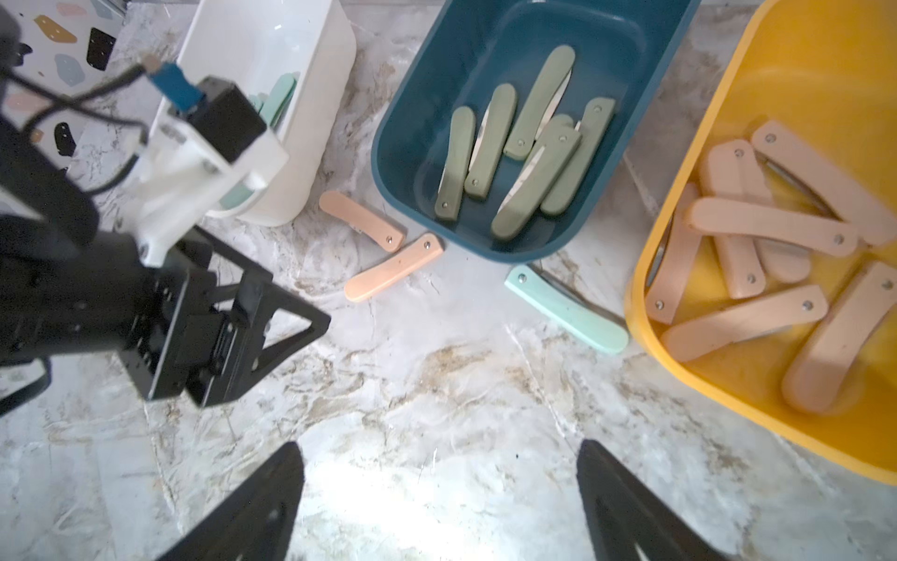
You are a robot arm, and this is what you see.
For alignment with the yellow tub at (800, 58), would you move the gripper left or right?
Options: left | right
right
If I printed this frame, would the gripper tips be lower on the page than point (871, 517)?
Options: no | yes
no
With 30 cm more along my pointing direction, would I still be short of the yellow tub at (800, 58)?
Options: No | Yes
No
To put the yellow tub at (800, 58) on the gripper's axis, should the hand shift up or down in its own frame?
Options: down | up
up
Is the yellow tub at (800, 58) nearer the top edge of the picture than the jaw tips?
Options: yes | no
yes
